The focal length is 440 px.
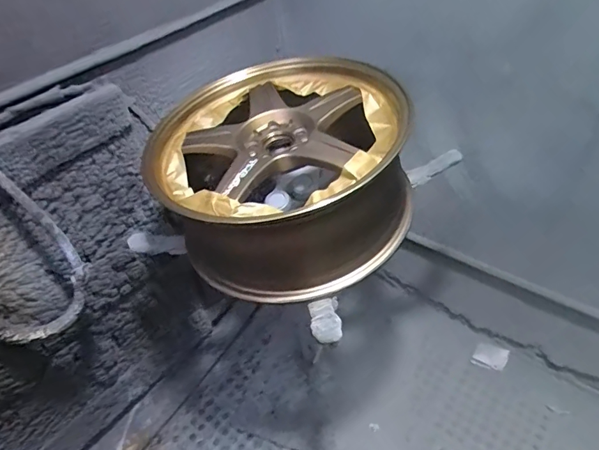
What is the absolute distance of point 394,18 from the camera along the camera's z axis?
1426mm

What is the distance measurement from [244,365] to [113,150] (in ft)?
2.950

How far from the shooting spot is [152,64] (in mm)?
1050

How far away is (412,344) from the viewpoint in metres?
1.631

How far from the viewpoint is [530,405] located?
138.0 cm

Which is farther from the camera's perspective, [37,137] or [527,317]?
[527,317]

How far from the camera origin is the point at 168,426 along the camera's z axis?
141.3cm

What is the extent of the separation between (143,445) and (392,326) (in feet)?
3.053

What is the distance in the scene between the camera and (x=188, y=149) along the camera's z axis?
33.20 inches

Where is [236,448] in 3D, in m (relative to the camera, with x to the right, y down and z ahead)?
(-0.193, 0.684, 1.361)

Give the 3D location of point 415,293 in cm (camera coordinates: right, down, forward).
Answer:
(44.1, 25.9, 169.0)

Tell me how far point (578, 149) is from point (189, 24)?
96.6 centimetres

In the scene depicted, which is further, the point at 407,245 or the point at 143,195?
the point at 407,245

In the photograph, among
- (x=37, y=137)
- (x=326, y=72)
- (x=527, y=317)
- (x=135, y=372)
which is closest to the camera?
(x=37, y=137)

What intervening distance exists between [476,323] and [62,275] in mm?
1345

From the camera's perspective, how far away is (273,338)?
1624 mm

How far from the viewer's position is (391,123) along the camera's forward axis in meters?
0.824

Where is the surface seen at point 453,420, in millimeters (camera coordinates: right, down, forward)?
(483, 611, 1391)

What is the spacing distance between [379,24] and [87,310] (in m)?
1.203

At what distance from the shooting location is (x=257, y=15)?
1227 millimetres

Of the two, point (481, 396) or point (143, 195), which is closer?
point (143, 195)

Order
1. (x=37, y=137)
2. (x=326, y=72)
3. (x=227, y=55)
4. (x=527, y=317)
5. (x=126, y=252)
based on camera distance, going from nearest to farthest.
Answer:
1. (x=37, y=137)
2. (x=326, y=72)
3. (x=126, y=252)
4. (x=227, y=55)
5. (x=527, y=317)

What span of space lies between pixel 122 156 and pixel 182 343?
729 mm
